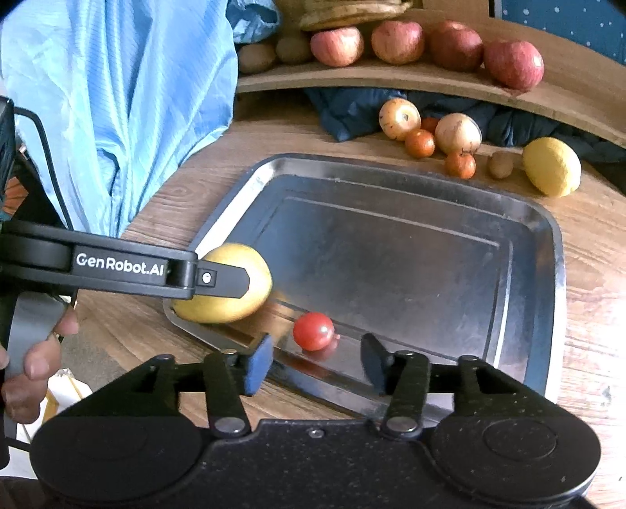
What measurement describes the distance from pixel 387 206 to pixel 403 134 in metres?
0.10

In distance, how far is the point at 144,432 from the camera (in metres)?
0.05

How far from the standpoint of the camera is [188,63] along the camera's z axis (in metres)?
0.29

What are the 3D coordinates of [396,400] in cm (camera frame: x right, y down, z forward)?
(2.0, 3.2, 6.6)

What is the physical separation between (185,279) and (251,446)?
8.5cm

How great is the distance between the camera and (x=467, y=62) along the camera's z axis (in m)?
0.23

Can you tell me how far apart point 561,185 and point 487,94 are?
0.12m

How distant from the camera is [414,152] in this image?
0.26 meters

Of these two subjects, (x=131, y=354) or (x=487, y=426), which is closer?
(x=487, y=426)

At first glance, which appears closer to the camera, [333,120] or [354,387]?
[354,387]

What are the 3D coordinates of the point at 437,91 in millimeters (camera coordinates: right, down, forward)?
(127, -187, 248)

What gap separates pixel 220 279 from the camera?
0.15 meters

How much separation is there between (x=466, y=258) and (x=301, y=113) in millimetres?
307

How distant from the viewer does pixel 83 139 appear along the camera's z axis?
0.22 m

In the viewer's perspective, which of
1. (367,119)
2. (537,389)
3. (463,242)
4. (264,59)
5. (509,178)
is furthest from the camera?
(264,59)

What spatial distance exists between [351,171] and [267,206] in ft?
0.28

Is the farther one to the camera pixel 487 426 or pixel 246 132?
pixel 246 132

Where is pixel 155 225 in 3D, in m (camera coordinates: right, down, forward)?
(-0.189, -0.052, 0.304)

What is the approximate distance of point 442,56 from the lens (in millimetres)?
238

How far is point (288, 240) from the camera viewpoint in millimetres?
244

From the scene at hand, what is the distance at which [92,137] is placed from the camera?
0.23 m

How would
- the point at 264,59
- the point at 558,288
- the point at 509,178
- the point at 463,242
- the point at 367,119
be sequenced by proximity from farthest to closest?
the point at 264,59 → the point at 367,119 → the point at 509,178 → the point at 463,242 → the point at 558,288

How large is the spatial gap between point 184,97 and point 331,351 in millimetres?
355
